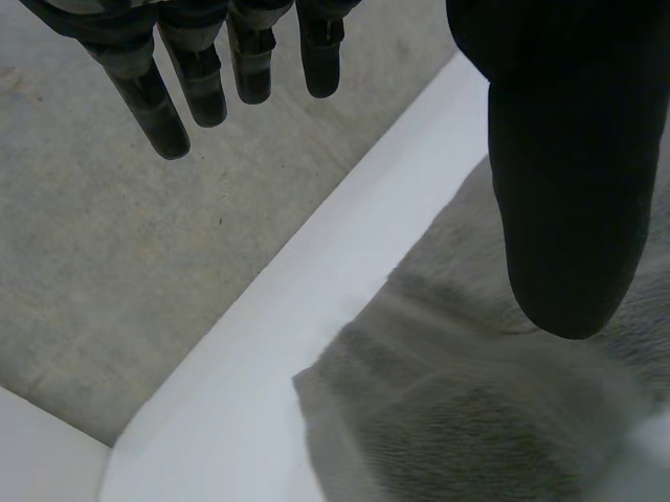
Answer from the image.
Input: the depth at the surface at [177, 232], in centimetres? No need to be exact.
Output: Roughly 61 centimetres.
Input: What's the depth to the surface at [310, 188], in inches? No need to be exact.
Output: Around 27 inches.
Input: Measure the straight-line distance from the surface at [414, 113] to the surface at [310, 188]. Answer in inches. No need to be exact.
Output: It comes to 8 inches.
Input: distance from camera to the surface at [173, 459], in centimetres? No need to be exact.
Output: 46 centimetres.
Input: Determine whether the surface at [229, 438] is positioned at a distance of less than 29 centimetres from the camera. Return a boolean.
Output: False
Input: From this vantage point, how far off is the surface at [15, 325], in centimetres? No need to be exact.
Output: 55 centimetres from the camera.
